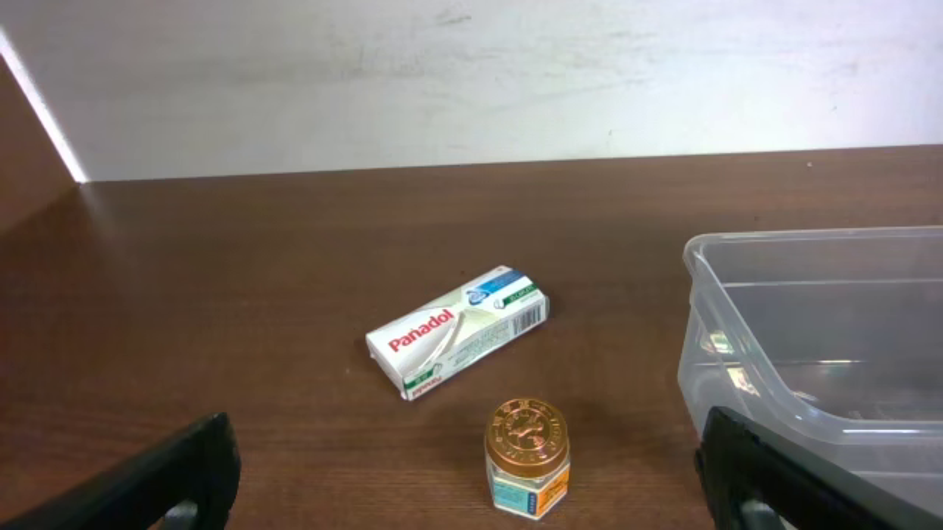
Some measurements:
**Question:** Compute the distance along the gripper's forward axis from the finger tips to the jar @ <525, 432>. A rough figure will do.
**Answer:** About 10 centimetres.

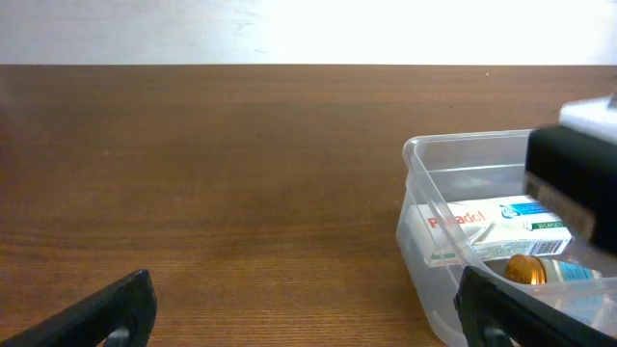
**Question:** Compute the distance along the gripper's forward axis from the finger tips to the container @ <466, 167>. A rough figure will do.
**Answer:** About 17 centimetres.

